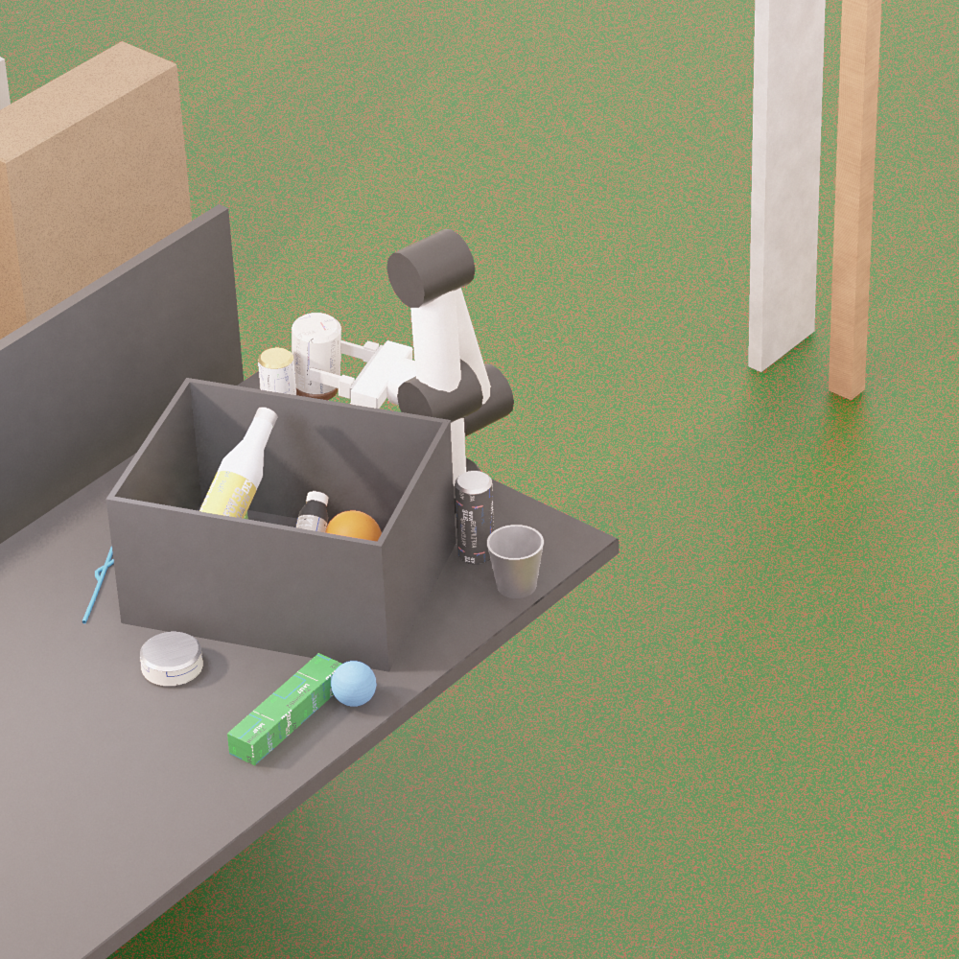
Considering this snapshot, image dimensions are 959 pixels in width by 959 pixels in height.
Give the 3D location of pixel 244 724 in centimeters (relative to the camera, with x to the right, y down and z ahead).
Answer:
(-31.6, 32.9, 459.6)

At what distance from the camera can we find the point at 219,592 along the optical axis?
474.2 cm

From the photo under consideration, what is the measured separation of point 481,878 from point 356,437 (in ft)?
2.788

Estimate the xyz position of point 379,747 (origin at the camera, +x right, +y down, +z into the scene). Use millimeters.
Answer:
(-164, 439, 5616)

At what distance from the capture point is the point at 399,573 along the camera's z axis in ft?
15.433

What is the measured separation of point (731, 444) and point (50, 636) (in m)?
1.811

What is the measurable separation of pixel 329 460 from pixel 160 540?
12.85 inches

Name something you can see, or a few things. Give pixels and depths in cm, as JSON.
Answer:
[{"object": "ball", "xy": [353, 684], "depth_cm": 463.6}, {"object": "can", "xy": [171, 659], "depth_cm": 471.4}]

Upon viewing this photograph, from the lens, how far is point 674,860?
537.9 centimetres

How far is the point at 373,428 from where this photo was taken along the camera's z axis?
191.67 inches

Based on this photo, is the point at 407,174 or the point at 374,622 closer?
the point at 374,622

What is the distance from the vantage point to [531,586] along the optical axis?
484.8 centimetres

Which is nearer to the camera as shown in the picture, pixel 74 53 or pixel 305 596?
pixel 305 596

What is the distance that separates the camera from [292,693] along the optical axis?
4643 millimetres

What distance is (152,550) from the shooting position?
15.534 ft

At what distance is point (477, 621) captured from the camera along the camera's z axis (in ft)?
15.793

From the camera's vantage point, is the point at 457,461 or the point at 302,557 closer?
the point at 302,557

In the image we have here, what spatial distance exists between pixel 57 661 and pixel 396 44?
9.791 ft
